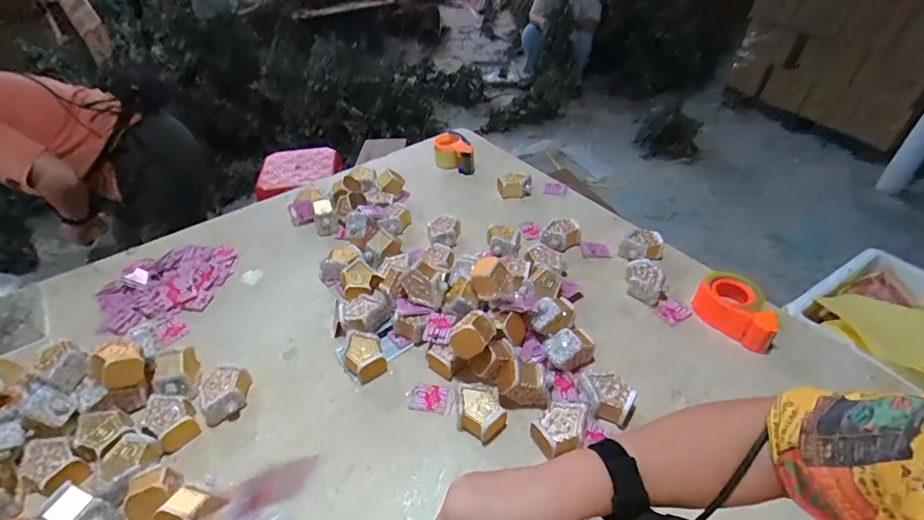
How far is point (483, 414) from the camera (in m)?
0.66
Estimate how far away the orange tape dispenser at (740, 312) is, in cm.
80.3
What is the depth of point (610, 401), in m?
0.66
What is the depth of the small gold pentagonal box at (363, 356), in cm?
76.7
